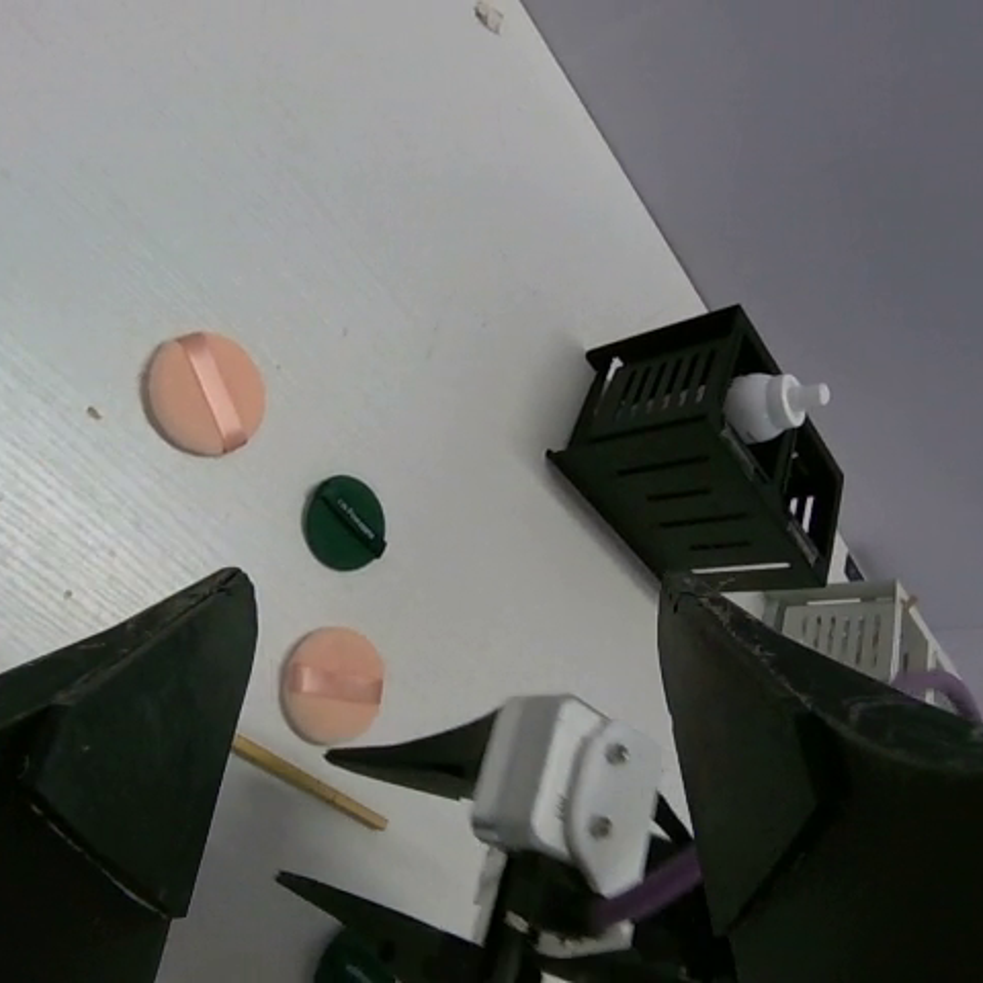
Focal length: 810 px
* **fingertip-to-bottle located at 764,404 lateral offset:** 18.0 cm to the right
* **jaw tips to the bottle located at 764,404 forward along the approach axis:** 28.2 cm
